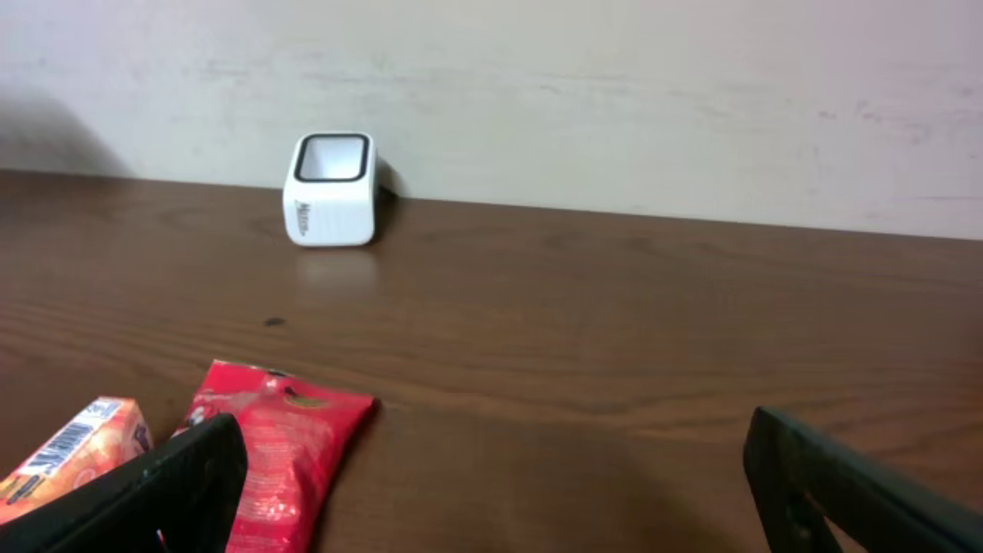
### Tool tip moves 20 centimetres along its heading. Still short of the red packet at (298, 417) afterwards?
no

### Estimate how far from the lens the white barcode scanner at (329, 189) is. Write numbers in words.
forty-eight centimetres

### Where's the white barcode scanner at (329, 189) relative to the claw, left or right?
left

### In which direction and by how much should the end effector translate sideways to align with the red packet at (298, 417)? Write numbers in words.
left: ten centimetres

